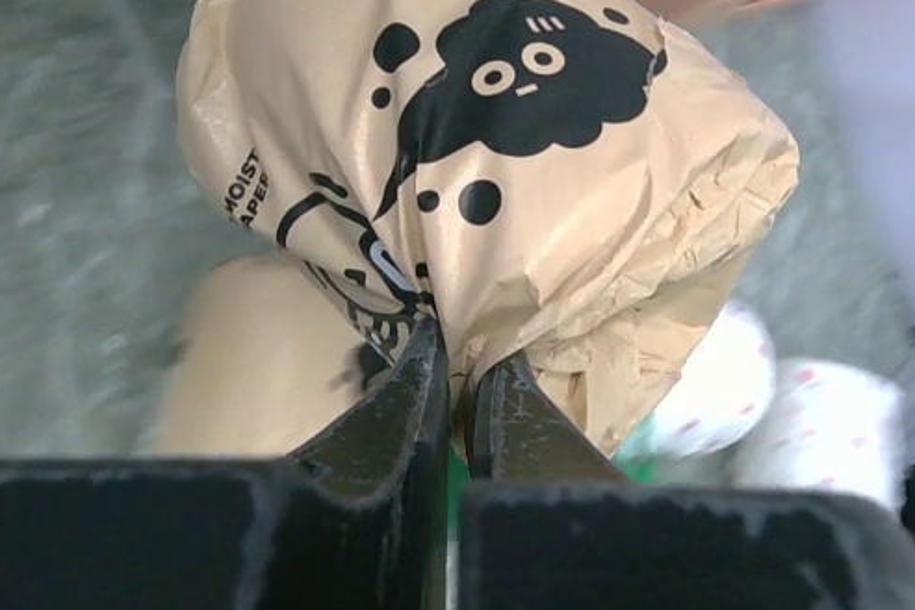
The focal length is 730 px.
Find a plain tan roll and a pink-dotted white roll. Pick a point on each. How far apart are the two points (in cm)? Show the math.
Plain tan roll: pixel (268, 375), depth: about 28.9 cm
Pink-dotted white roll: pixel (721, 393), depth: about 44.7 cm
Offset in the image plane: about 23.0 cm
Depth offset = 44.7 - 28.9 = 15.8 cm
Straight-line distance = sqrt(offset in the image plane^2 + depth offset^2) = sqrt(23.0^2 + 15.8^2) = 27.9 cm
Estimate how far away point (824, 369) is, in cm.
54.2
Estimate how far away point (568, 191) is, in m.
0.12
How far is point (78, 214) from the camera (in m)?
0.35
